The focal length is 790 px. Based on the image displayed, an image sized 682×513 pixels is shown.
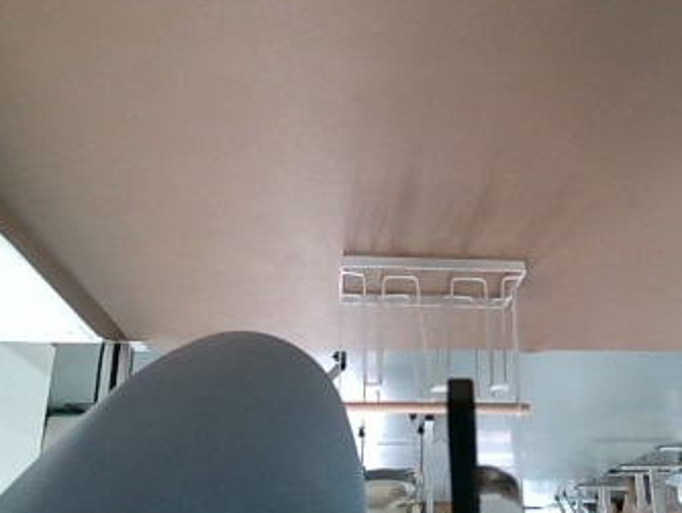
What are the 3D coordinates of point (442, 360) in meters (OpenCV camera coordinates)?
(0.165, 0.170, 1.271)

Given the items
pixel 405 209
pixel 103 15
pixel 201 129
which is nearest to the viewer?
pixel 103 15

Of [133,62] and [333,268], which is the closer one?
[133,62]

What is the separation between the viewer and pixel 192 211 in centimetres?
87.9

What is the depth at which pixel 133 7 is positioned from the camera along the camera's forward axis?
580 millimetres

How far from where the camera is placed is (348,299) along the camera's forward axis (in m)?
1.08

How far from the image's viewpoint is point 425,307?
108.8 cm

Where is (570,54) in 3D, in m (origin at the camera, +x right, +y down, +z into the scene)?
(0.178, -0.156, 0.603)

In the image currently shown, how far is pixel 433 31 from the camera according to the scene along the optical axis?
58.9cm

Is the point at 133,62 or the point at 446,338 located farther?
the point at 446,338

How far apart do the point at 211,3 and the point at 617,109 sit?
344mm

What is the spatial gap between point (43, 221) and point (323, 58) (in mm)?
441

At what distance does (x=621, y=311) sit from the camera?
1.16m

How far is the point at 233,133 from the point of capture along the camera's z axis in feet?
2.39

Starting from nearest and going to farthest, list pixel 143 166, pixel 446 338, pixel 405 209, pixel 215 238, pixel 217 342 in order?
pixel 217 342, pixel 143 166, pixel 405 209, pixel 215 238, pixel 446 338

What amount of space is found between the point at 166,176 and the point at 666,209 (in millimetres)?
530

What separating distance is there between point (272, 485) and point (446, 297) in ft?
3.06

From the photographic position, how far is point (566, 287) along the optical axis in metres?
1.06

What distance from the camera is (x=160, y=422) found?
0.483 feet

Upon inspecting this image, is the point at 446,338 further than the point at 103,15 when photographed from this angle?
Yes

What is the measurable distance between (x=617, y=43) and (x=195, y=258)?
1.914 ft

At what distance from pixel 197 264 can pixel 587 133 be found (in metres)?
0.52

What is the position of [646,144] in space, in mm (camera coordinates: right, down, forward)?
(285, -105, 718)
